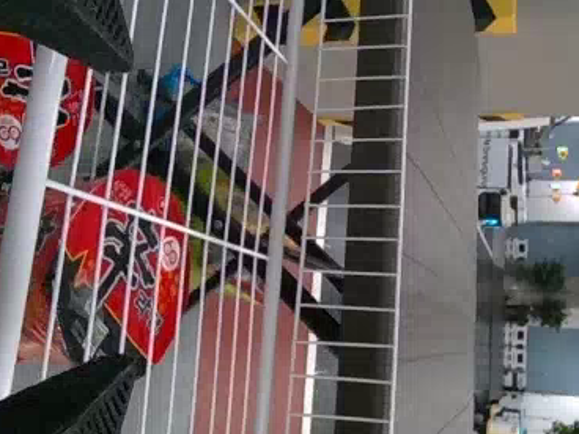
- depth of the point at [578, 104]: 1995 millimeters.
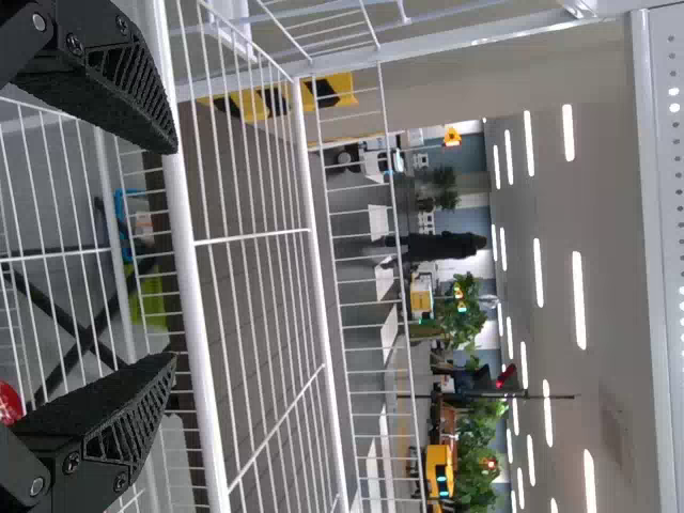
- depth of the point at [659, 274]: 413 millimeters.
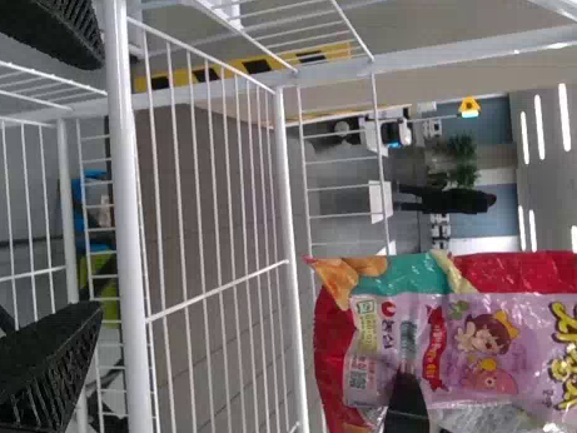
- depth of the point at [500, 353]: 314 millimeters.
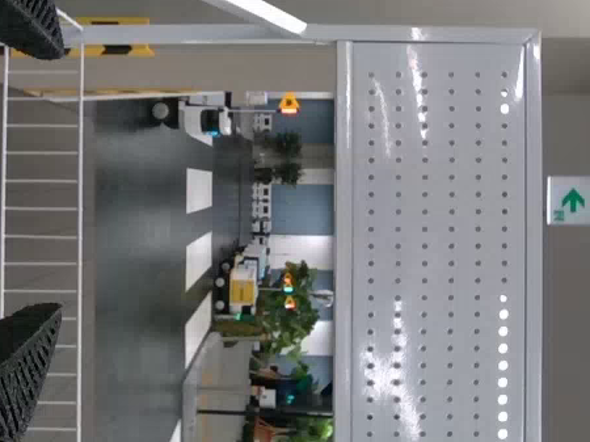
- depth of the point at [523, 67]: 485 millimeters.
